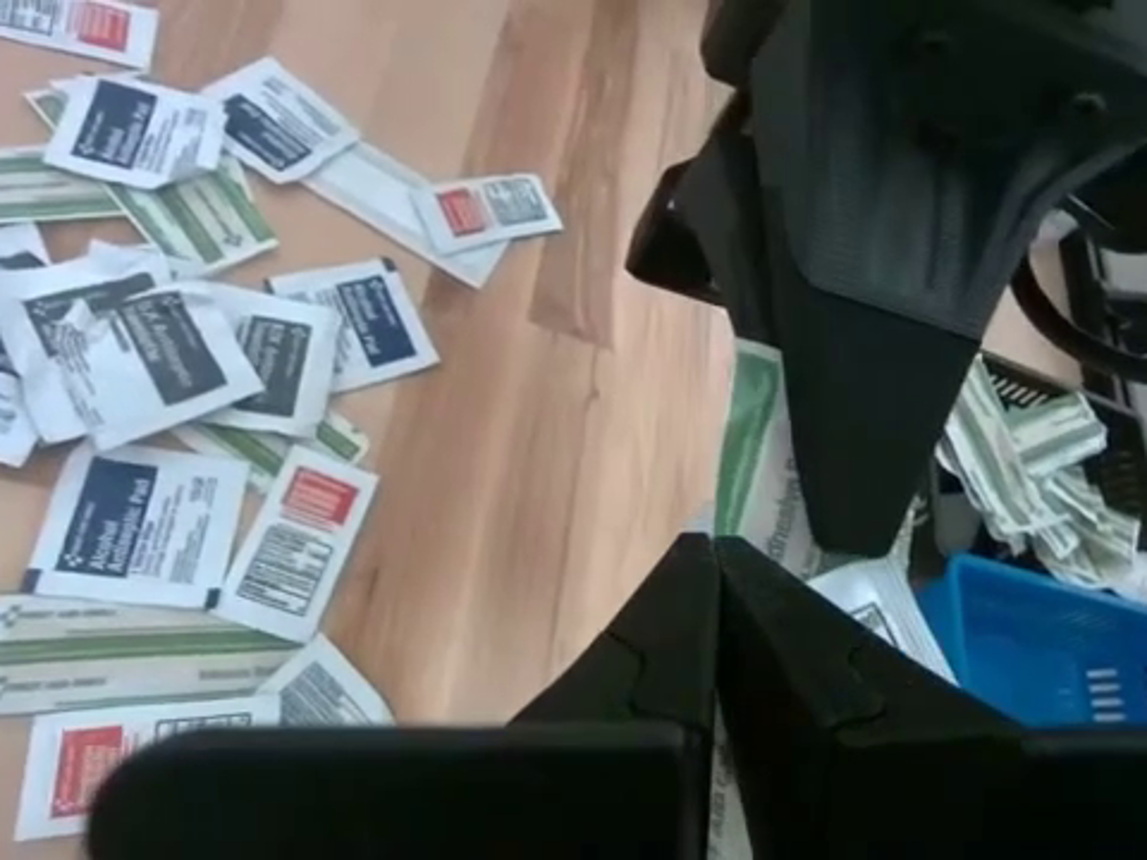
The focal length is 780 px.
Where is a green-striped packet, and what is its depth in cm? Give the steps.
Position in the image: (68, 655)
Endpoints: (129, 607), (129, 703)
Size in pixels = 703 - 607 = 96 px
Actual size ≈ 2.8 cm
Depth = focal length · actual size / size in pixels = 780 · 2.8 / 96 = 22.8 cm
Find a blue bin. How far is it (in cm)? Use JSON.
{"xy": [1076, 658], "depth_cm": 38.8}
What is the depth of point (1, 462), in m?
0.232
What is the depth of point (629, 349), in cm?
35.0
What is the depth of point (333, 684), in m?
0.246
